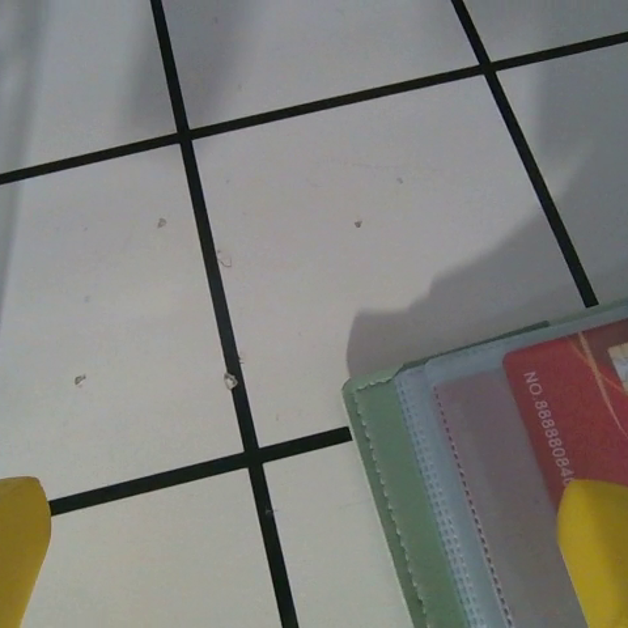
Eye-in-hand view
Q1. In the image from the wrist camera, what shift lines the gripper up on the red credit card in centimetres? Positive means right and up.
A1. [+7.5, +0.1]

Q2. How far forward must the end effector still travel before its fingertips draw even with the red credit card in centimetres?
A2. 3.2

